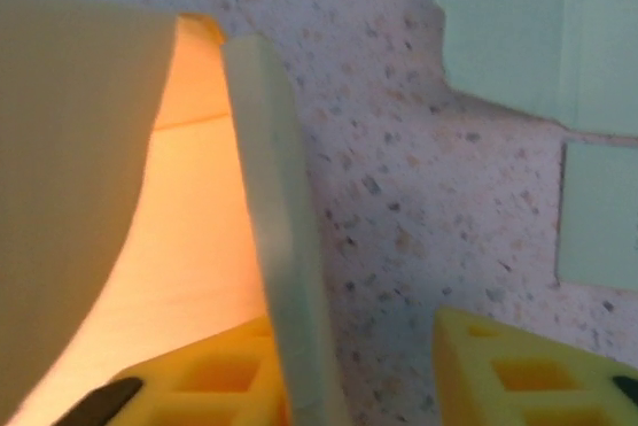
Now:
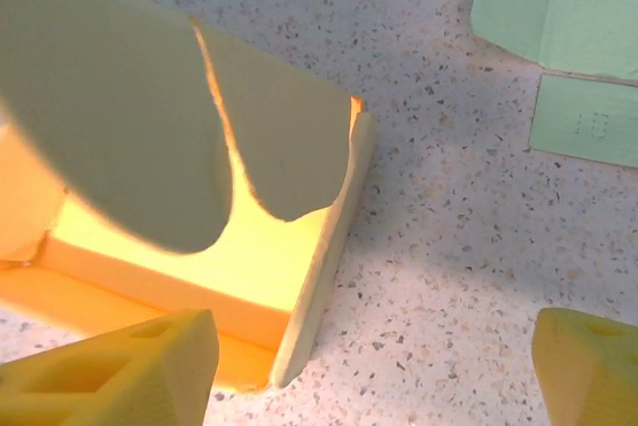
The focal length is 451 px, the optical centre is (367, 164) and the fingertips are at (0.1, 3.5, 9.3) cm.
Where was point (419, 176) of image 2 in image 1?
[371, 355]
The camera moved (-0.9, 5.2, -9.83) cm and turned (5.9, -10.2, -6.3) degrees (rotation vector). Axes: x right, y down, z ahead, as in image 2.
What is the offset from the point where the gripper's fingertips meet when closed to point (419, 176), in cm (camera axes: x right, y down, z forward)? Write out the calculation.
Same point in image 1: (371, 355)
Lens distortion: small
With the camera's turn undone = (371, 355) rotated by (-5.9, 10.2, 6.3) degrees = (429, 419)
Disparity in y = 419 - 176 = 243 px
Pixels from centre = 419 - 164 = 255 px
Depth = (focal length * move down - pixels from centre * move ahead) / disparity = (451 * 5.2 - 255 * (-9.83)) / 243 = (2345.2 - (-2506.65)) / 243 = 4851.85 / 243 = 20.0 cm
Right of the camera = (x - centre x) * depth / focal length = (419 - 367) * 20.0 / 451 = 2.3 cm
Down from the camera = (y - centre y) * depth / focal length = (176 - 164) * 20.0 / 451 = 0.5 cm
From the fingertips = (right, down, depth) - fingertips = (2.3, 0.5, 20.0) - (0.1, 3.5, 9.3) = (2.2, -3.0, 10.7) cm
Between the fingers? no
